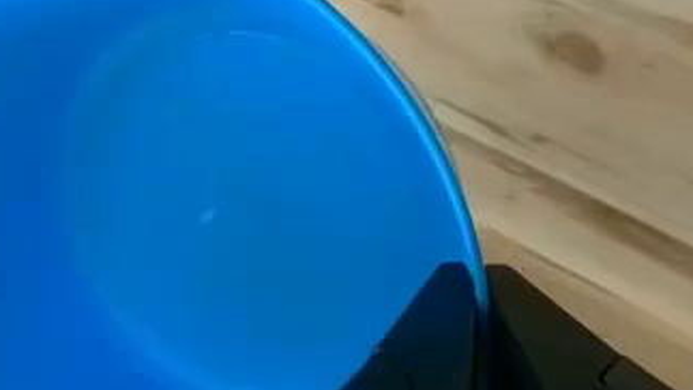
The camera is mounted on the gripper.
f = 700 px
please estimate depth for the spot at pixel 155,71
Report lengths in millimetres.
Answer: Approx. 154 millimetres
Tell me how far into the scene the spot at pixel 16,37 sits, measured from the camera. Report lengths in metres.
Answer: Approx. 0.142 metres
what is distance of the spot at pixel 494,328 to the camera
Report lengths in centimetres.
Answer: Approx. 8.7 centimetres
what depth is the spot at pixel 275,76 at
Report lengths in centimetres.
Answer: Approx. 14.5 centimetres
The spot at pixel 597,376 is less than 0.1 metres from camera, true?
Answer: Yes
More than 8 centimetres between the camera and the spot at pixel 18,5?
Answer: Yes
